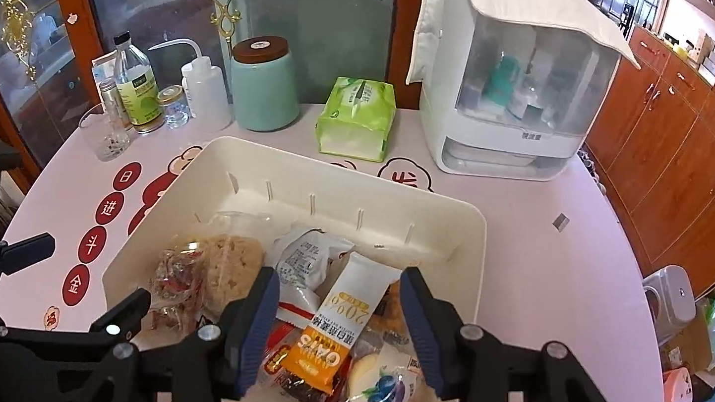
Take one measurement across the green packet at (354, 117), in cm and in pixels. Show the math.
True span: about 10.2 cm
Edge pixels: (321, 112), (391, 123)
Apparent span = sqrt((391 - 321)^2 + (123 - 112)^2) = 71 px
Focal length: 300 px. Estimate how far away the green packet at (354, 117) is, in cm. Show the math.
Depth = focal length * true span / apparent span = 300 * 10.2 / 71 = 43.1 cm
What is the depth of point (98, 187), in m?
0.400
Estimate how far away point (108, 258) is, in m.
0.318
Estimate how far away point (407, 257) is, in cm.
33.5
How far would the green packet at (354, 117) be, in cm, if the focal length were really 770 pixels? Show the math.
Depth = focal length * true span / apparent span = 770 * 10.2 / 71 = 110.6 cm
